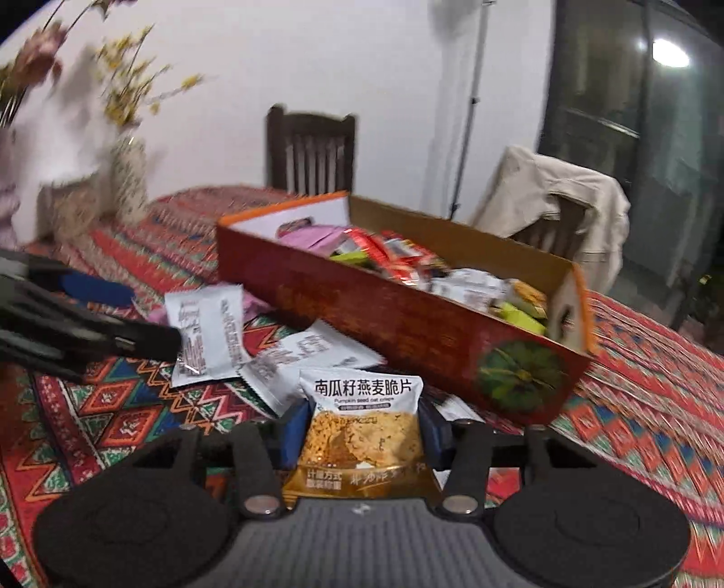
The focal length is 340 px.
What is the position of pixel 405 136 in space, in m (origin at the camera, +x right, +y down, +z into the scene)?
(0.202, -0.906, 1.409)

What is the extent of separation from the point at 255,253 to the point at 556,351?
0.232 metres

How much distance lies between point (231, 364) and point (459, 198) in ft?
5.718

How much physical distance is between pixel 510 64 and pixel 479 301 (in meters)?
1.730

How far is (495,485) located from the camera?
0.537 feet

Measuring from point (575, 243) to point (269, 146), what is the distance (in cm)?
101.0

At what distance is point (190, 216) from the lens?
1.694 feet

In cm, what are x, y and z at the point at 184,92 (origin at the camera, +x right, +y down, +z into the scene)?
(-40.1, -52.8, 54.0)

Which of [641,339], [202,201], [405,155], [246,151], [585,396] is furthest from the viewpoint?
[405,155]

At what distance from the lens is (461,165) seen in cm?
144.1

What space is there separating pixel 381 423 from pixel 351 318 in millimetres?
125

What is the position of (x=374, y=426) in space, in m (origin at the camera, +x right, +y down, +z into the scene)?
(0.004, 0.037, 0.122)

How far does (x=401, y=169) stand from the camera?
1.516m

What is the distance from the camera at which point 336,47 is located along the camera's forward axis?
82.3cm

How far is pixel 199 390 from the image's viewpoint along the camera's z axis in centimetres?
19.9

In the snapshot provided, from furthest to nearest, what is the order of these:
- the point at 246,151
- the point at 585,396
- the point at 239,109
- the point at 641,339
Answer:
1. the point at 246,151
2. the point at 239,109
3. the point at 641,339
4. the point at 585,396

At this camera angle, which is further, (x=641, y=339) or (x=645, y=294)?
(x=645, y=294)

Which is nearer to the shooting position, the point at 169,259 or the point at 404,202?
the point at 169,259

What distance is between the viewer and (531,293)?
0.337m

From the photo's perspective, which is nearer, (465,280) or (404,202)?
(465,280)

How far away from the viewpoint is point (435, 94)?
4.817ft

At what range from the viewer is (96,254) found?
0.359 metres

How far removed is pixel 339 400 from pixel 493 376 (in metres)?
0.115
